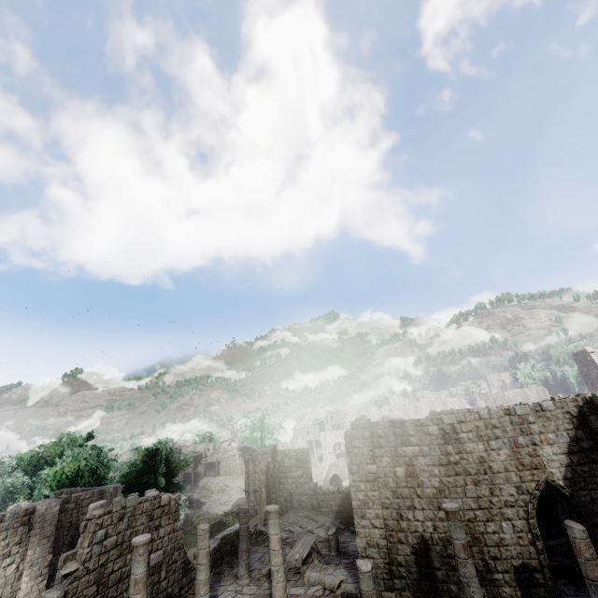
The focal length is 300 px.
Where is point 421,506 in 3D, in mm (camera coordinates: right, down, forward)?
(5400, 9137, 13141)

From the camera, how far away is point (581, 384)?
5972cm

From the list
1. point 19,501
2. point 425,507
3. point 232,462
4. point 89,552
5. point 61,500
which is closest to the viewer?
point 89,552

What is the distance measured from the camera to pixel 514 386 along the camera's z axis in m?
76.8

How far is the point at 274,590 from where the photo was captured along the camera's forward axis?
11508 millimetres

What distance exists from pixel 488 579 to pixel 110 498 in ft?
85.4

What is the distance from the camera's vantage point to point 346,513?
73.2ft

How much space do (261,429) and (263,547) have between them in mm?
56389

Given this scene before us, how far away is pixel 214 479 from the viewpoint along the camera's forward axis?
66.4 meters

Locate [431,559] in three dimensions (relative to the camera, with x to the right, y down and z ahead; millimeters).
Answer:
(5514, 10852, 12469)

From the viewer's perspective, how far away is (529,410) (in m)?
12.9

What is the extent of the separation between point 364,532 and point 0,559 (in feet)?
69.9

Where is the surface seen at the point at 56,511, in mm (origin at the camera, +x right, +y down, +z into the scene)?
(-16434, 14408, 20266)

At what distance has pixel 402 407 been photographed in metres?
59.1

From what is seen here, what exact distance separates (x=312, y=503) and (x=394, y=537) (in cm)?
1192

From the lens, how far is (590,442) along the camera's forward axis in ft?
39.3

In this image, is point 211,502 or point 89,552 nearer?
point 89,552

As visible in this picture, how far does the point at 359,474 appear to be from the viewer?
46.1 ft

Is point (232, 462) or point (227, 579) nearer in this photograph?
point (227, 579)

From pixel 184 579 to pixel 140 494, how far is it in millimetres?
19162

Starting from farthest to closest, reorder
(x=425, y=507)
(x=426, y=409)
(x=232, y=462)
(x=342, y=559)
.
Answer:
(x=232, y=462)
(x=426, y=409)
(x=342, y=559)
(x=425, y=507)

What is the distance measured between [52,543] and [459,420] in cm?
2650

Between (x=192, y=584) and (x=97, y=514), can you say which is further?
(x=192, y=584)
